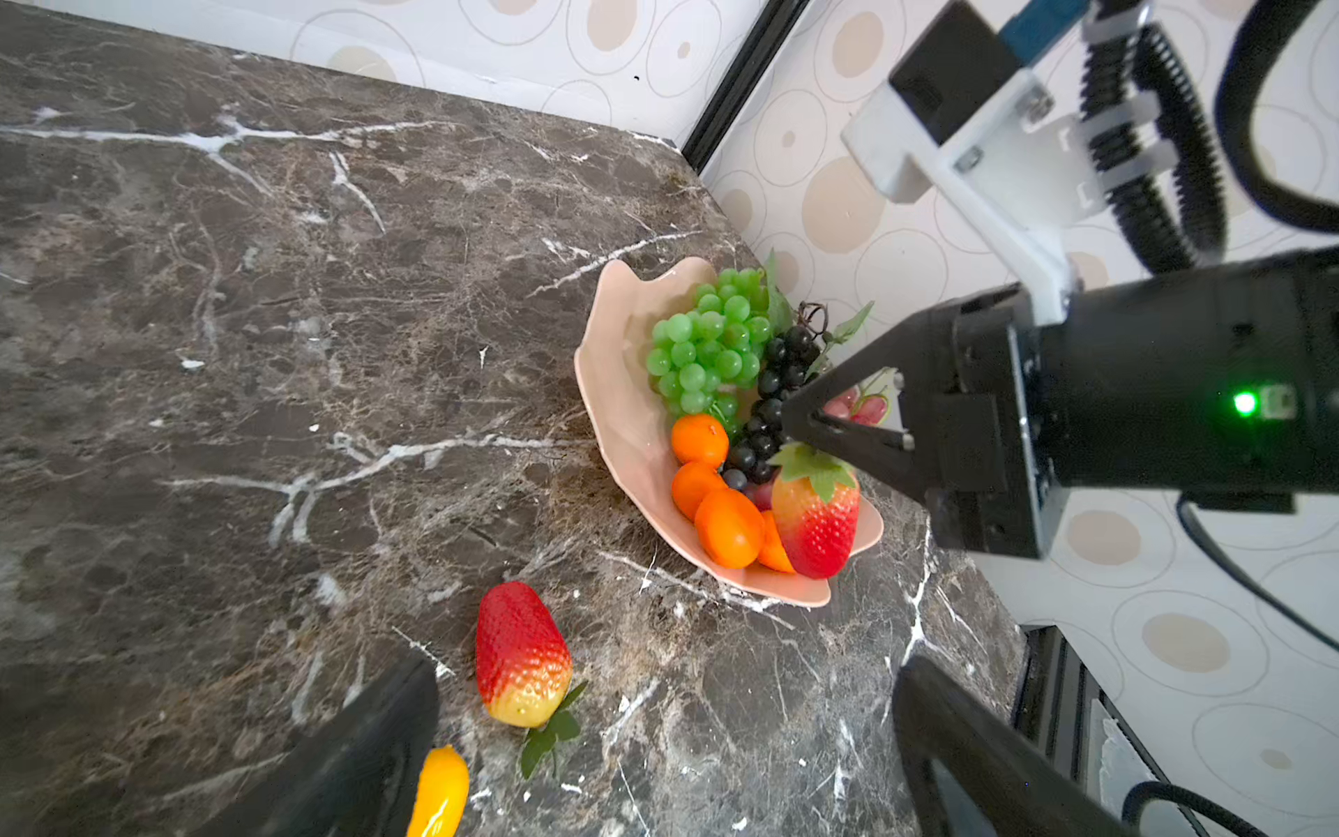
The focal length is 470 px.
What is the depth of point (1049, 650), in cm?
50.7
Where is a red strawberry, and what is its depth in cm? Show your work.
Pixel: (523, 667)
Opposite edges: (476, 654), (570, 654)
Apparent size = 570 - 476 = 94 px
True size ≈ 4.1 cm
Distance from the camera = focal length * true size / apparent size = 470 * 4.1 / 94 = 20.5 cm
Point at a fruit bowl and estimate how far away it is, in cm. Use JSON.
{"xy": [630, 416], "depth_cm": 33.1}
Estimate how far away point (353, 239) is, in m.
0.300
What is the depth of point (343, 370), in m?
0.256
